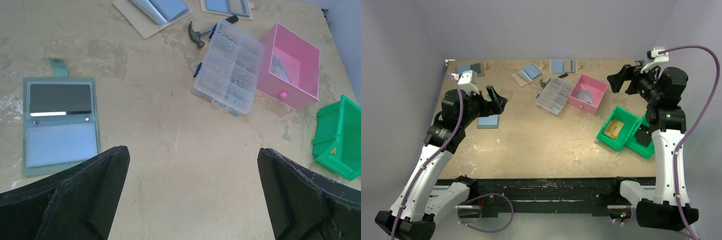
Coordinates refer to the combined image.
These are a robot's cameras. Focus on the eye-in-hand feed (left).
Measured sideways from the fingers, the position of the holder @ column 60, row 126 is 8.7 inches to the left.
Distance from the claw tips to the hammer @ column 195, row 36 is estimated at 17.2 inches.
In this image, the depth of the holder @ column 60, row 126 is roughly 14.3 inches.
